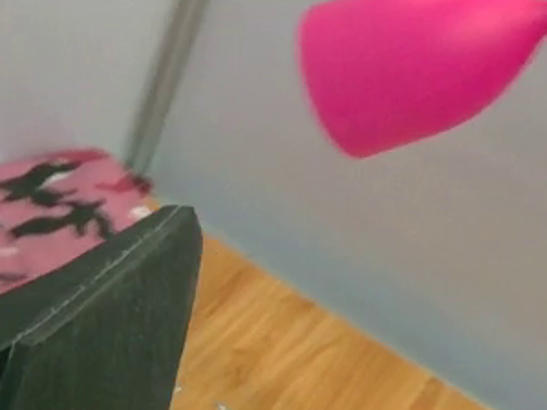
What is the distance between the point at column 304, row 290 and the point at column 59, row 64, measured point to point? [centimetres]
41.5 cm
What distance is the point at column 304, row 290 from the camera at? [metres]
1.039 m
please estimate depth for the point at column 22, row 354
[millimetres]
87 mm
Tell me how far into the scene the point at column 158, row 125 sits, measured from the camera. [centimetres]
104.3 cm
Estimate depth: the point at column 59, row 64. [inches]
32.9 in
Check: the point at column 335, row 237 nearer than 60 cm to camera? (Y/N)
N
